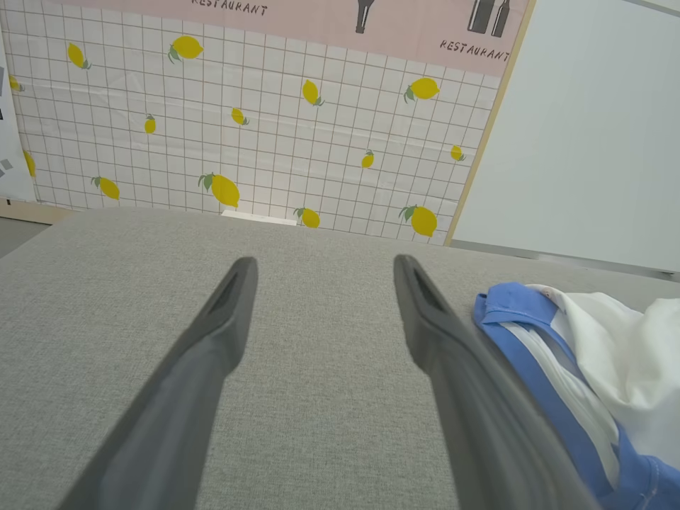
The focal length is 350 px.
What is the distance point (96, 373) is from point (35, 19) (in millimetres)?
973

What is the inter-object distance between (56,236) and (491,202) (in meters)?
1.215

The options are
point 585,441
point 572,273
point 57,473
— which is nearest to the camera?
point 57,473

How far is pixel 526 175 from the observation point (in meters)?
1.181

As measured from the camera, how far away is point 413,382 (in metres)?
0.275

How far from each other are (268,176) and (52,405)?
2.646 feet

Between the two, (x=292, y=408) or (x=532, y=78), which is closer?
(x=292, y=408)

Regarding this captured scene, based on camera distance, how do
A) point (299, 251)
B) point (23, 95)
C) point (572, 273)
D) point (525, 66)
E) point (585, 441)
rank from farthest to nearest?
point (525, 66)
point (23, 95)
point (572, 273)
point (299, 251)
point (585, 441)

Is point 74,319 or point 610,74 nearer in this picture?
point 74,319

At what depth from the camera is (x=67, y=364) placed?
0.758 feet

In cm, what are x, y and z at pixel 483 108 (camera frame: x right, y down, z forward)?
(36.6, -37.5, 89.7)

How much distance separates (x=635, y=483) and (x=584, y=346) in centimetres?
9.4

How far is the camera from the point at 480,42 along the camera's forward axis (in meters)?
0.821

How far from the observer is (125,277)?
32.1cm

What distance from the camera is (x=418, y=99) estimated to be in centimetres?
87.5

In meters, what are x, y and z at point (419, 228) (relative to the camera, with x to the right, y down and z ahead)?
(0.237, -0.081, 1.056)

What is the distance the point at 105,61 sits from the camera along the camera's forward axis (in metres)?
0.773

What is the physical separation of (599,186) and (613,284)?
2.929 feet

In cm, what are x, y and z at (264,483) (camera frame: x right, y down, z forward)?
(-4.3, 13.1, 19.6)

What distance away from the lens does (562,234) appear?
1.303 meters

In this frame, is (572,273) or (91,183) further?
(91,183)

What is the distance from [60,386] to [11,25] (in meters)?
1.007

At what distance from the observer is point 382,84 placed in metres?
0.852
